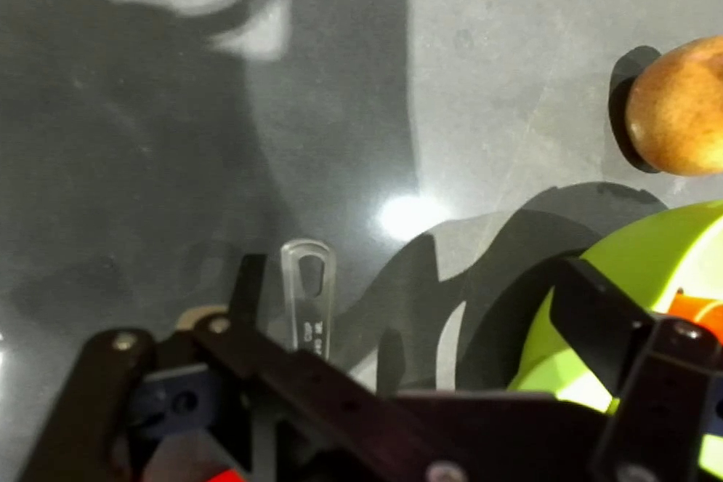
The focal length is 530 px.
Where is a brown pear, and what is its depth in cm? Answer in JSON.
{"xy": [700, 107], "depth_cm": 24.9}
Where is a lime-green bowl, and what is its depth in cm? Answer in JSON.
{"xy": [636, 256], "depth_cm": 19.7}
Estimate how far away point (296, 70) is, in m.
0.220
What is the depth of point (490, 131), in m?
0.260
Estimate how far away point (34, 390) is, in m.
0.180
